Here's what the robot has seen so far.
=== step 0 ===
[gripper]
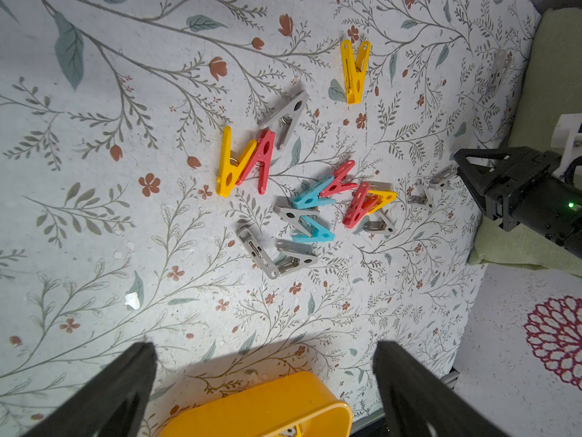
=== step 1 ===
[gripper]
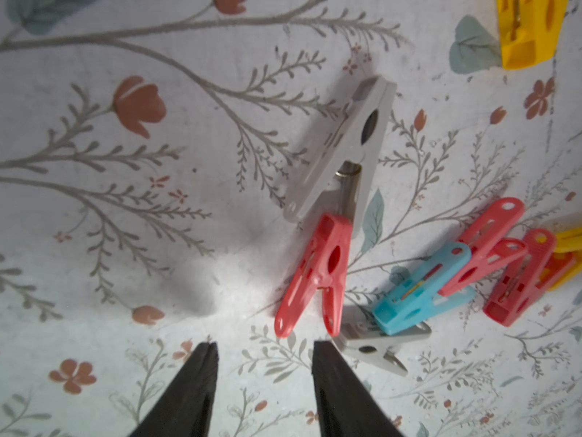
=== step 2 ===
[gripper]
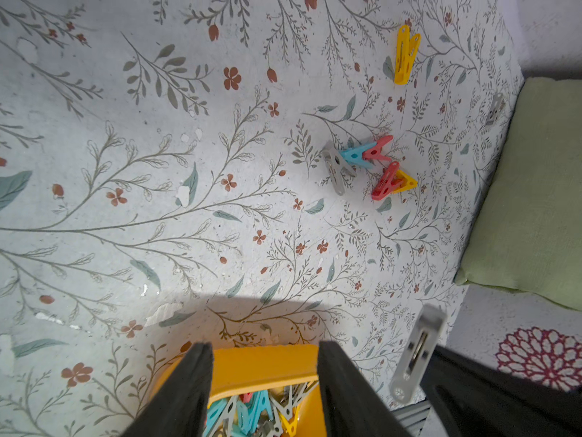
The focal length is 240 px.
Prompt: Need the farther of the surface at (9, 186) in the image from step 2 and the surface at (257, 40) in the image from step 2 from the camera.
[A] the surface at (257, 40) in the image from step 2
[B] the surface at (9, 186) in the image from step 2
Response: [A]

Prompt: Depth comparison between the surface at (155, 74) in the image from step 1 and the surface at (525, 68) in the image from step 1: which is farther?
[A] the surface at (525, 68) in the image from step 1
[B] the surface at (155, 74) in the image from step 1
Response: [A]

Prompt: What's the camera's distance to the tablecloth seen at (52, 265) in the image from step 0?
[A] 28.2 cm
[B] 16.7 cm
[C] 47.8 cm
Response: [B]

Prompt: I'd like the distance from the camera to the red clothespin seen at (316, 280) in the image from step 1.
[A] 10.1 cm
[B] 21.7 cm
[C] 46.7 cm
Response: [A]

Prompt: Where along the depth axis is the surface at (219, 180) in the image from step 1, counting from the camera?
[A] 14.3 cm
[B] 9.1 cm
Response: [B]

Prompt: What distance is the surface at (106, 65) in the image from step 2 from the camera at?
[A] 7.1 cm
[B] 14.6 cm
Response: [B]

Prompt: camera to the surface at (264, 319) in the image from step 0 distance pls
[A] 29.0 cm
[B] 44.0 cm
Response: [A]

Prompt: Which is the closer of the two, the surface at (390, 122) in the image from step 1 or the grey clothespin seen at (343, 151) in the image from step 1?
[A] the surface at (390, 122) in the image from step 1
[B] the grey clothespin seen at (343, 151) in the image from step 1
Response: [B]

